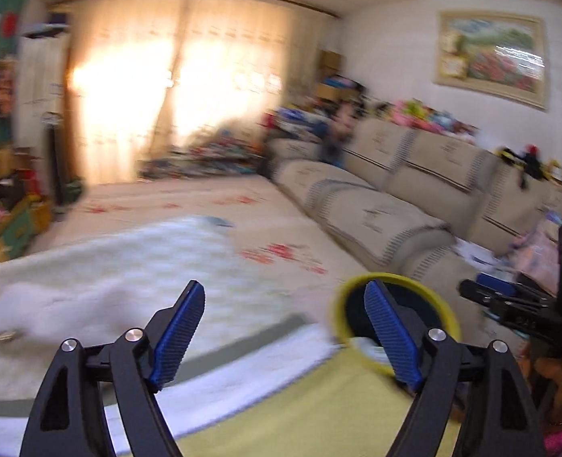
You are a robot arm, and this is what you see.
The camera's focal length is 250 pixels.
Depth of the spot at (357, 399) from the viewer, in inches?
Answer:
About 7.4 inches.
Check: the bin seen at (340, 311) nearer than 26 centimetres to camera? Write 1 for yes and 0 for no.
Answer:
0
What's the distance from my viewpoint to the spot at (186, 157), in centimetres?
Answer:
Approximately 233.8 centimetres.
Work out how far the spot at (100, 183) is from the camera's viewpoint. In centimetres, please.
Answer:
Somewhere near 214.8 centimetres.
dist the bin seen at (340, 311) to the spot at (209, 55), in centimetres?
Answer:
I'd say 271.8 centimetres.
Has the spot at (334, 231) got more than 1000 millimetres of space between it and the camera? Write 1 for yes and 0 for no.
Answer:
1
